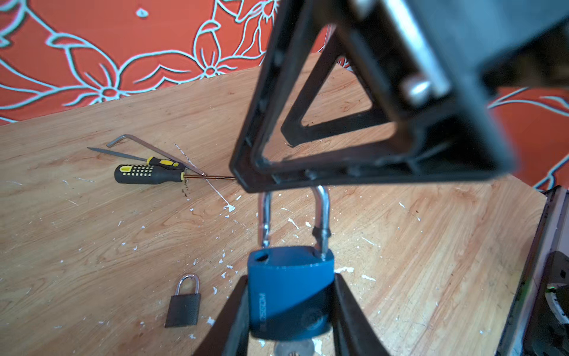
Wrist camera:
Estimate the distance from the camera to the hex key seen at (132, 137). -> 14.8 inches
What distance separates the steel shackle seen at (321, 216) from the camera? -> 3.5 inches
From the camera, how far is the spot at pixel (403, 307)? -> 10.3 inches
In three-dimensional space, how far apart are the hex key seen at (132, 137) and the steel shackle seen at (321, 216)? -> 16.9 inches
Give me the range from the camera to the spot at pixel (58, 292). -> 9.0 inches
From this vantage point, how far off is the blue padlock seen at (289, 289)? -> 3.2 inches
